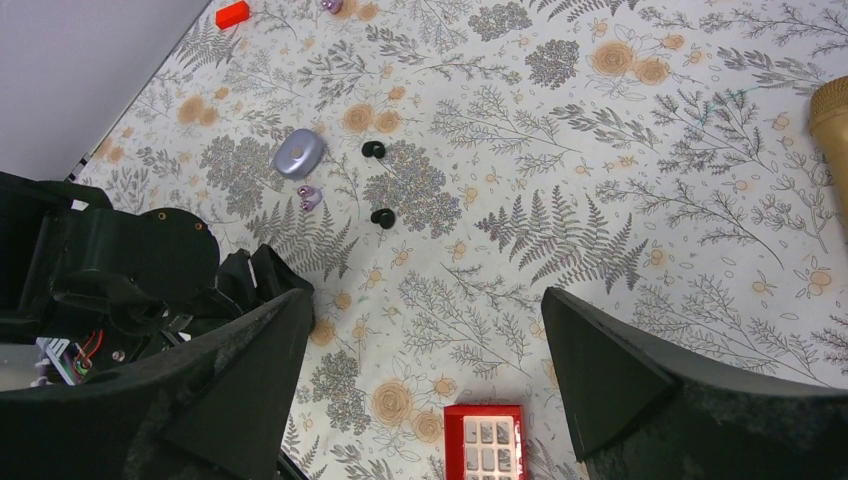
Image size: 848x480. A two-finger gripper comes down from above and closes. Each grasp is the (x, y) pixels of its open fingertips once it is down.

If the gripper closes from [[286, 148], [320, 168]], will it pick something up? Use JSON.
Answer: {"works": true}

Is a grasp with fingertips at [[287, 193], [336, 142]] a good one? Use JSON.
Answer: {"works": false, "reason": "slips"}

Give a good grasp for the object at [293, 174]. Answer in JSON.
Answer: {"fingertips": [[277, 181], [327, 132]]}

